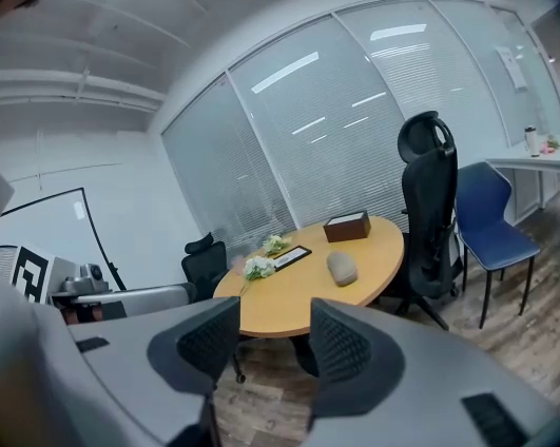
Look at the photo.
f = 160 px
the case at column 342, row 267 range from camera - 46.8 centimeters
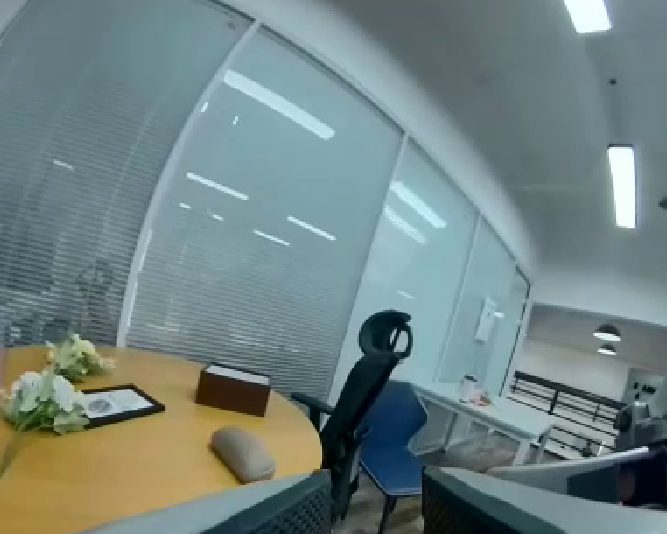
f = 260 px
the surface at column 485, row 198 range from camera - 235.0 centimeters
